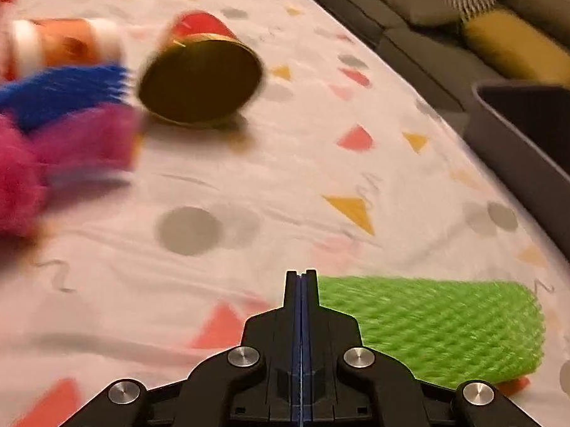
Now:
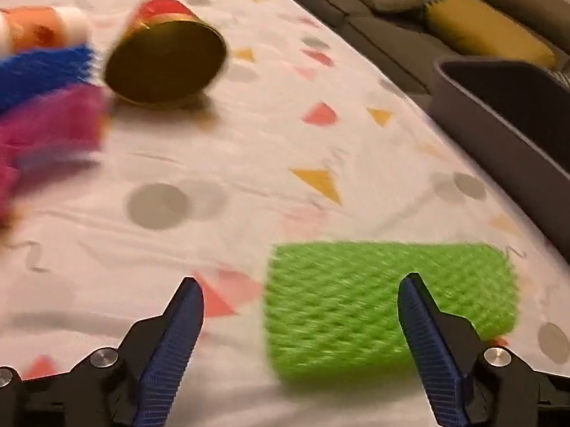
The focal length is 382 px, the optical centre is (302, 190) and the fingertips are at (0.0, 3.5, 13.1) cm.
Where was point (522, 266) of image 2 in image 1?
[549, 302]
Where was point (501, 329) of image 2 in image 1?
[524, 370]
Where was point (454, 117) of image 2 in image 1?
[488, 143]
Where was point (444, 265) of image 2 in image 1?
[471, 305]
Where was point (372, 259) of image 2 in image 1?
[400, 298]
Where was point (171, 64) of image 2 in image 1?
[206, 83]
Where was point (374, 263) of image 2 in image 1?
[403, 302]
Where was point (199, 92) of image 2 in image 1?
[233, 113]
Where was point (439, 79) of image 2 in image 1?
[475, 103]
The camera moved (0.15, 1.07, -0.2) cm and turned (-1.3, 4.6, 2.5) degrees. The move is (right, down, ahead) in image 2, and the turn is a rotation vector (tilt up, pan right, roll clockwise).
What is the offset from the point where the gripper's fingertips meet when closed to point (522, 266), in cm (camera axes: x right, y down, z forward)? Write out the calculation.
Same point in image 1: (549, 302)
Lens distortion: too large to triangulate
Estimated depth: about 22.5 cm
Right of the camera: about 15.0 cm
Down from the camera: about 5.2 cm
From the fingertips = (right, down, depth) - fingertips = (15.0, 5.2, 22.5) - (0.0, 3.5, 13.1) = (15.0, 1.7, 9.4) cm
Would the fingertips close on that exact spot? no
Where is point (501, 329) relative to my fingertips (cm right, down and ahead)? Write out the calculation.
Same point in image 1: (524, 370)
Lens distortion: too large to triangulate
Estimated depth: about 14.7 cm
Right of the camera: about 9.0 cm
Down from the camera: about 6.3 cm
From the fingertips = (right, down, depth) - fingertips = (9.0, 6.3, 14.7) - (0.0, 3.5, 13.1) = (9.0, 2.8, 1.6) cm
Would the fingertips close on that exact spot? no
